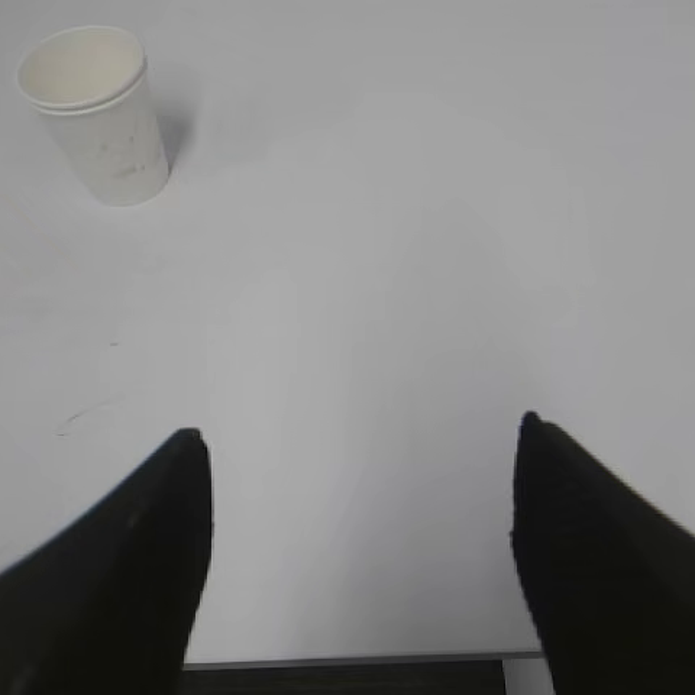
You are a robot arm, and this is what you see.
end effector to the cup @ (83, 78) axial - 374 mm
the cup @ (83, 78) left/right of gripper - left
